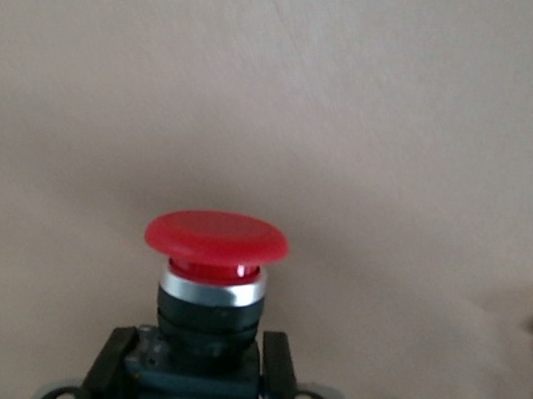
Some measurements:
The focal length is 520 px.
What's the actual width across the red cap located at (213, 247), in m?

0.037 m.

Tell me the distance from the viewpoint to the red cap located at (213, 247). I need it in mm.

135 mm.

